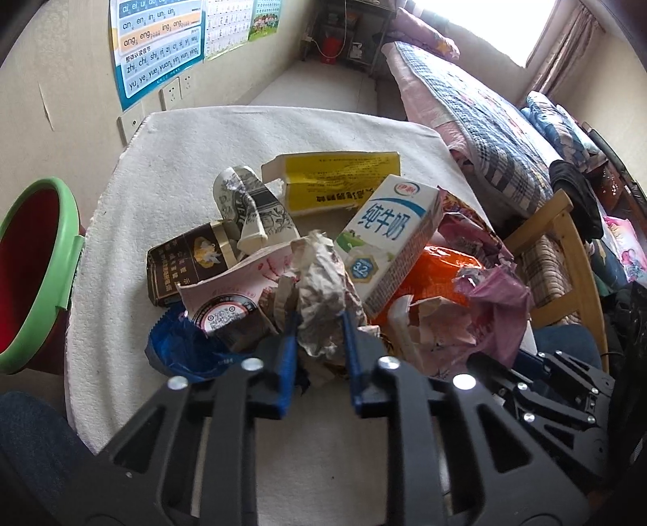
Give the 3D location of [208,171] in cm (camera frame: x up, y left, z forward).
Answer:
(9.5, 13.1, 25.4)

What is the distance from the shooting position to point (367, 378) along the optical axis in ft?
0.237

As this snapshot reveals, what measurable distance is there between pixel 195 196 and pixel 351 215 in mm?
168

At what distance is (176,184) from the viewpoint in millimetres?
235

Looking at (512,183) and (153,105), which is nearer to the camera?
(512,183)

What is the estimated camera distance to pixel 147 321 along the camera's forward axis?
0.162 meters

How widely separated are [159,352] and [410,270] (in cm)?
20.8

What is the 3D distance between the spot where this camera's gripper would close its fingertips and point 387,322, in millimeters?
72

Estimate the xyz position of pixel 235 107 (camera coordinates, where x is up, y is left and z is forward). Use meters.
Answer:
(0.237, 0.141, 0.334)

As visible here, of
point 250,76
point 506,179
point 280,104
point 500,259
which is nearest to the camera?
point 500,259

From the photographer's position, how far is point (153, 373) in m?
0.142

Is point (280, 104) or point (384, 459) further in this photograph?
point (280, 104)

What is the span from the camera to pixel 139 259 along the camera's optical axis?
0.605 ft

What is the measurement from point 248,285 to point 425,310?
4.82 inches

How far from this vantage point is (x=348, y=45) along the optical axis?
166.6 centimetres

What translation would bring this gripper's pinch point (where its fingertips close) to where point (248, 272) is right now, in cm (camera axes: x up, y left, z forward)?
(2.3, 4.7, 2.4)

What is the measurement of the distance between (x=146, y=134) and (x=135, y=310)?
265 mm

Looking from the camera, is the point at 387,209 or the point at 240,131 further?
the point at 240,131

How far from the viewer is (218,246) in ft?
0.612

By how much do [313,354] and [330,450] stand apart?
0.363 ft

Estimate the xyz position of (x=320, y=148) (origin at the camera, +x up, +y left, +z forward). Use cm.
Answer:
(14.2, 0.3, 31.6)

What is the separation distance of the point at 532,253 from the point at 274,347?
1.984 ft

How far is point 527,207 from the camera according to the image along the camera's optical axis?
43.2 centimetres

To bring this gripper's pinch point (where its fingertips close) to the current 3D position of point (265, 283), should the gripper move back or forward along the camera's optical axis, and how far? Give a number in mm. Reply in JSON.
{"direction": "forward", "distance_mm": 30}

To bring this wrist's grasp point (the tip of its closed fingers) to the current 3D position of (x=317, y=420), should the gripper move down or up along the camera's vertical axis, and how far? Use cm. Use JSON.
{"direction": "down", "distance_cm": 9.1}

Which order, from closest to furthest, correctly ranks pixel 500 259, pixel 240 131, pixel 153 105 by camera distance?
pixel 500 259, pixel 240 131, pixel 153 105

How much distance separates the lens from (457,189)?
348 millimetres
